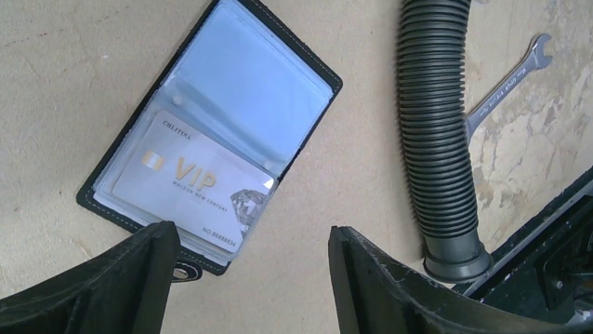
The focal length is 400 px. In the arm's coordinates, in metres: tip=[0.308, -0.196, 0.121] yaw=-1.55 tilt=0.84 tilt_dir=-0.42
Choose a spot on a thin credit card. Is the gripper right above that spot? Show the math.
Thin credit card: at (186, 180)
Where the gripper would land: (186, 192)
Gap right in the image ≈ 0.000 m
Gap up in the image ≈ 0.007 m
Image right, in the arm's axes = (cos(yaw), sin(yaw)) = (cos(-1.55), sin(-1.55)) = (0.021, -1.000)
Image up, in the arm's axes = (-sin(yaw), cos(yaw)) = (1.000, 0.021)
Move = gap right × image right + gap up × image up = 0.000 × (0.021, -1.000) + 0.007 × (1.000, 0.021) = (0.007, 0.000) m
Target = tip + move = (0.308, -0.196) + (0.007, 0.000) = (0.315, -0.196) m
Distance to move = √(0.007² + 0.000²) = 0.007 m
Lined up (within 0.02 m)? 0.007 < 0.02, so yes
